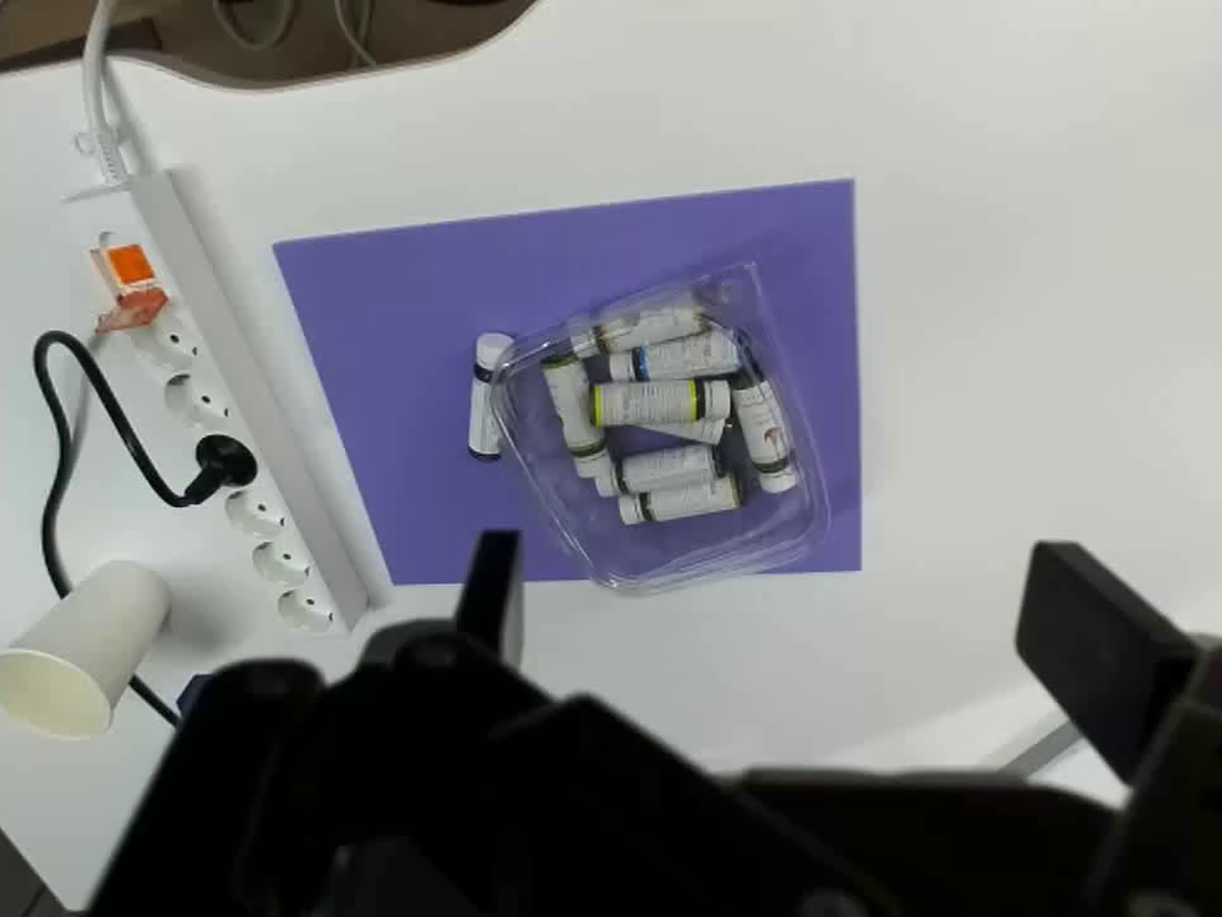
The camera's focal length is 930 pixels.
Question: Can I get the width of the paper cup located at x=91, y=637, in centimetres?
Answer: Something like 7.7 centimetres.

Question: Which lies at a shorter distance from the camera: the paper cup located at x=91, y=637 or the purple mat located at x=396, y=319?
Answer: The purple mat is closer to the camera.

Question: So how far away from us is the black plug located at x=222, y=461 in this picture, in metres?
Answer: 0.593 metres from the camera.

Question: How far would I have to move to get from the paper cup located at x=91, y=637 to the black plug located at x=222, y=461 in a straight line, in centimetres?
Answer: It comes to 17.8 centimetres.

